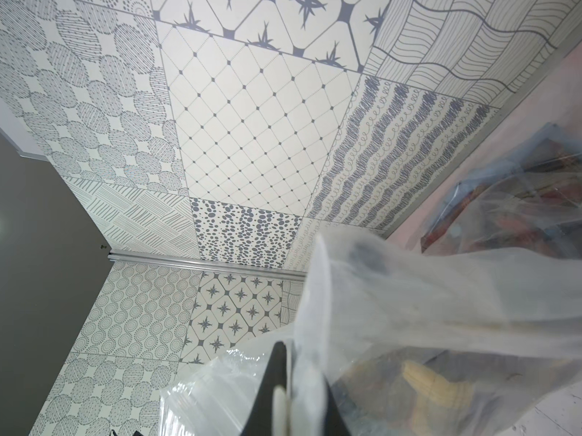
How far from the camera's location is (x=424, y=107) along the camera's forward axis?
45.3 cm

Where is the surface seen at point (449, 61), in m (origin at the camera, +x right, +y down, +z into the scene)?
(0.255, -0.235, 0.391)

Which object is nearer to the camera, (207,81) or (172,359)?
(207,81)

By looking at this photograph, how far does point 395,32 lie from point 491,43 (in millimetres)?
149

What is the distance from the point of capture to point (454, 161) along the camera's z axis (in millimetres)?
536

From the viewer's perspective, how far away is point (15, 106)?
1.553 ft

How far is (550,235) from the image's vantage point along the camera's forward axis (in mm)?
297

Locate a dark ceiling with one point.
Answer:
[0, 302]

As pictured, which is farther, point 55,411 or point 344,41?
point 55,411

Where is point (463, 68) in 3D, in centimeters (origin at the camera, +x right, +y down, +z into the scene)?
(28.3, -22.9, 39.8)

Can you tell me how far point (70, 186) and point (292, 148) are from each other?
0.619 meters

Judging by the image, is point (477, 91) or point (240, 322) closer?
point (477, 91)

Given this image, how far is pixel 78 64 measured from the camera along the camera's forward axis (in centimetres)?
40.9

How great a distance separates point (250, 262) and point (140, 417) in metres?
0.545

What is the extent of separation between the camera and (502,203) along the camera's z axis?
35.4 cm

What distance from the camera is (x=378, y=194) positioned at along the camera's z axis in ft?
2.127

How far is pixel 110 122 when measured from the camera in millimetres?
501

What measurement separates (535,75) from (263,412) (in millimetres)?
569
